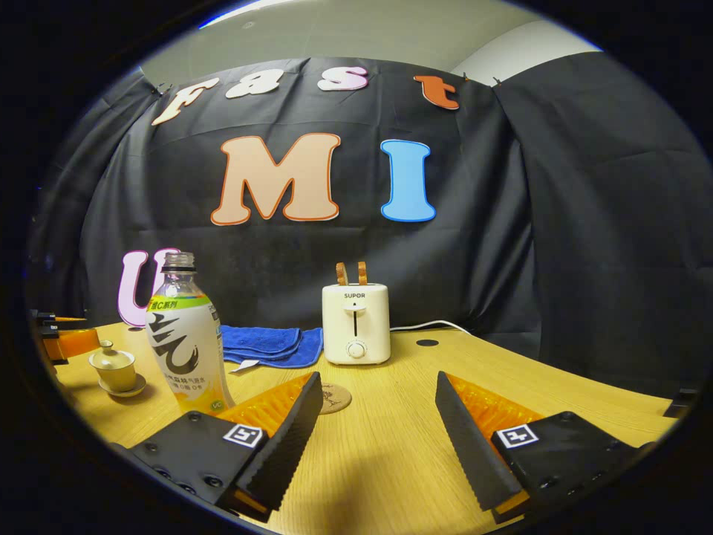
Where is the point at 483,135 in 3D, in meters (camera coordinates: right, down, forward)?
(0.450, -0.563, 0.662)

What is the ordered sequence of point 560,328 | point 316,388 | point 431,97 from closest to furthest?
point 316,388, point 560,328, point 431,97

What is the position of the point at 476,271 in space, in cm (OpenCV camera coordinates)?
(37.3, 1.3, 67.7)

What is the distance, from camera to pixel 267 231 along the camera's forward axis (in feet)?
2.084

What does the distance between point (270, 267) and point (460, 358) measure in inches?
21.92

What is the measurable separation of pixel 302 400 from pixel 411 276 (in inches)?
23.26

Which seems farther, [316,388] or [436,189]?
[436,189]

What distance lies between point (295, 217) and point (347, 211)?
0.147 meters

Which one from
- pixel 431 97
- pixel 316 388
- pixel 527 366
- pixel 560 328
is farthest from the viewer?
pixel 431 97

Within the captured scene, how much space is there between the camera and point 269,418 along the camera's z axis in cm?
8.8

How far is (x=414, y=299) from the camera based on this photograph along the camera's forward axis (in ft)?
2.193

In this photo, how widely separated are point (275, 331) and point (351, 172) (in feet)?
1.744

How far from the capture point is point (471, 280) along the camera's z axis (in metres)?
0.678

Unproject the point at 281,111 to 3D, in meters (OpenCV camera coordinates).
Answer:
(-0.273, -0.593, 0.616)

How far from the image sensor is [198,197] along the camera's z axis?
1.997ft

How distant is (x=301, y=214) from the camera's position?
638 millimetres

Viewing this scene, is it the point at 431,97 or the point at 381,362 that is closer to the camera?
the point at 381,362

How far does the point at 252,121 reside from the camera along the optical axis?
603 mm

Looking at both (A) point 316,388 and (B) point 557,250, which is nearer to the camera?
(A) point 316,388

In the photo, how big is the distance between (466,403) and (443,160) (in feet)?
2.566

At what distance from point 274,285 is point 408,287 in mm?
391

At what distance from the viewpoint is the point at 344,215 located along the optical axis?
65.4cm

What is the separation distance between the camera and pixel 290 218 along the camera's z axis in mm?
634
